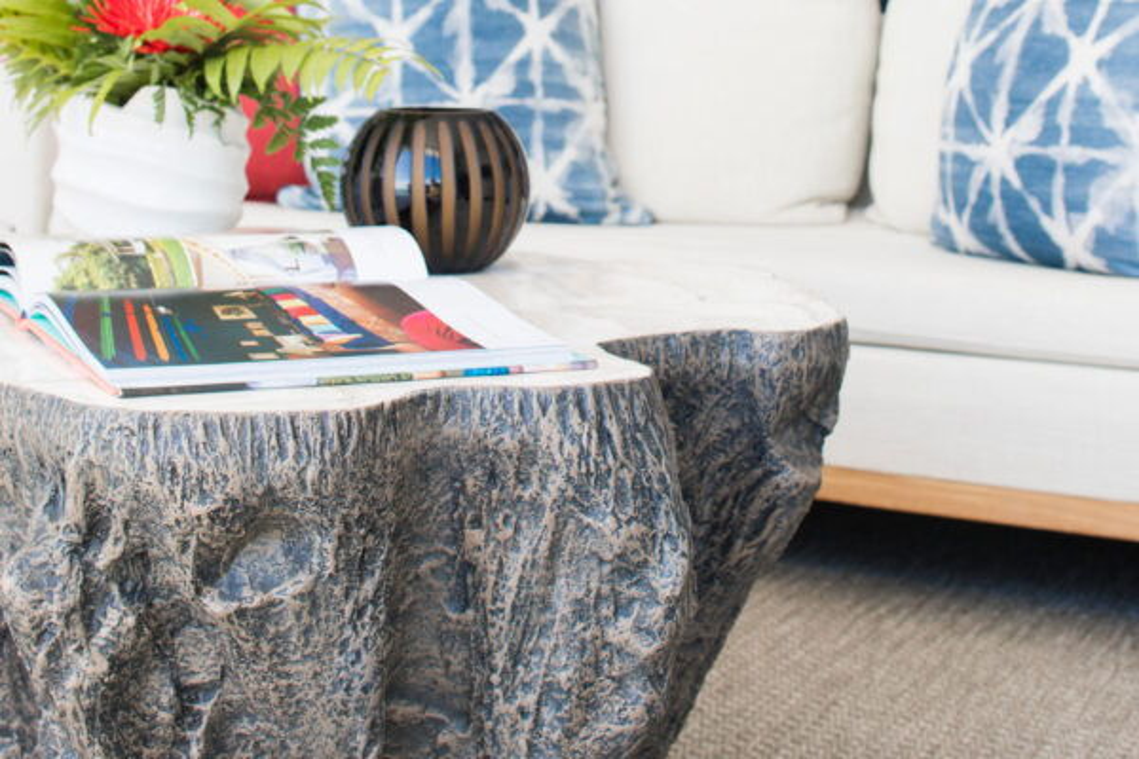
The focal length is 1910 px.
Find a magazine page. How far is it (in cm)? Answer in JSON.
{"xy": [298, 333], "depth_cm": 106.4}
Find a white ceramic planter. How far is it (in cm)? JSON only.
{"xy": [147, 171], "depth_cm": 131.8}
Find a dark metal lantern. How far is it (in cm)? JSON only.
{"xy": [439, 183], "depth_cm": 127.5}
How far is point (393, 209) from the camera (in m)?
1.288
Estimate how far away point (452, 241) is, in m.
1.290
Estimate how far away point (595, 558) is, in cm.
104.4
